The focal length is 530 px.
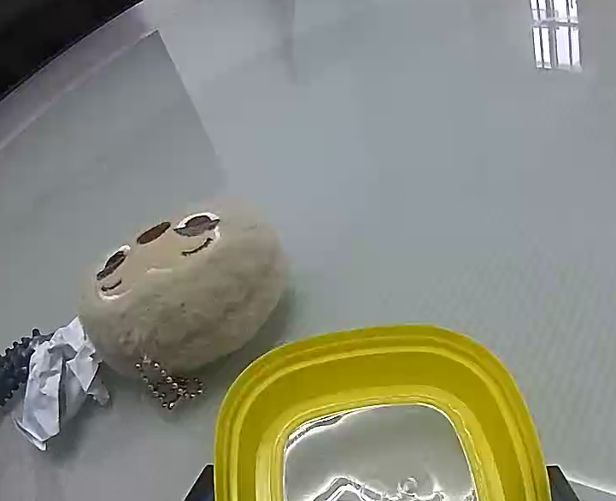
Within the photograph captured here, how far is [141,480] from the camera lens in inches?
6.11

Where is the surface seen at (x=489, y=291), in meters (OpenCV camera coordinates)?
(0.059, 0.012, 0.164)

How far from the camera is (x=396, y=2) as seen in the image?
44.8 cm

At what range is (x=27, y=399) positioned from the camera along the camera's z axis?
169 mm

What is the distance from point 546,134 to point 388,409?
163 mm

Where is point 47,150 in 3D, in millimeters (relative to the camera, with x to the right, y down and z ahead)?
(-268, -112, 489)

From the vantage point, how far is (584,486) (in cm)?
10.7

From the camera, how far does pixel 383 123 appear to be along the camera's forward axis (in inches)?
10.60

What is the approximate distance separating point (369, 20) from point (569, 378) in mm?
378

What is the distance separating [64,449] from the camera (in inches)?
7.00

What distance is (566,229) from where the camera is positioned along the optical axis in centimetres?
17.3

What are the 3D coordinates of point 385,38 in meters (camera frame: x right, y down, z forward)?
(0.053, -0.163, 0.374)

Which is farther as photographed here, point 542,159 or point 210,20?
point 210,20

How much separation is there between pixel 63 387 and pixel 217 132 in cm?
20.7

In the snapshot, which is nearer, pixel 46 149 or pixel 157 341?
pixel 157 341

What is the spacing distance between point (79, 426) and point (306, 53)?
12.60 inches

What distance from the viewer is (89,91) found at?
0.610 m

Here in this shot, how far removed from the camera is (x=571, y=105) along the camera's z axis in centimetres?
23.5

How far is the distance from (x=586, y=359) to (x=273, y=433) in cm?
9.1

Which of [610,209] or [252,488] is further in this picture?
[610,209]

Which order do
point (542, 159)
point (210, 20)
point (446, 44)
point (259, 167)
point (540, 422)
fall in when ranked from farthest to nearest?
point (210, 20) → point (446, 44) → point (259, 167) → point (542, 159) → point (540, 422)

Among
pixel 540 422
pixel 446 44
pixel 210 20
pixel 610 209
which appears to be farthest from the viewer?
pixel 210 20

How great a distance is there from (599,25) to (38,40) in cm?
141.3
